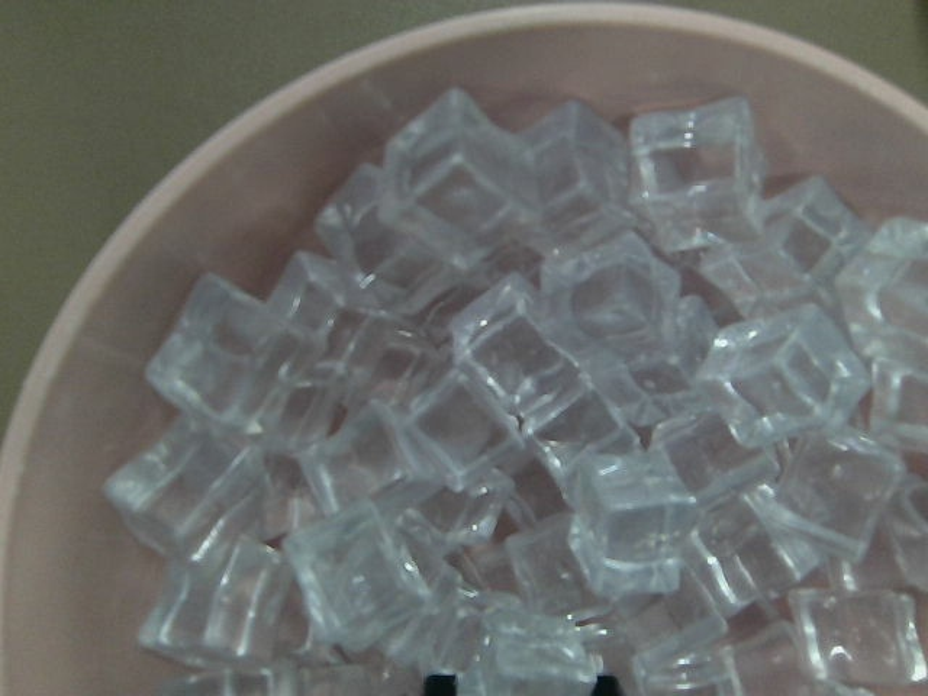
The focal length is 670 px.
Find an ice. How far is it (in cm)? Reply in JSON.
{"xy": [780, 376], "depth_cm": 13.7}
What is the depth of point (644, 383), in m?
0.15
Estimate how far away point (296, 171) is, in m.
0.12
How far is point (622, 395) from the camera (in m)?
0.15
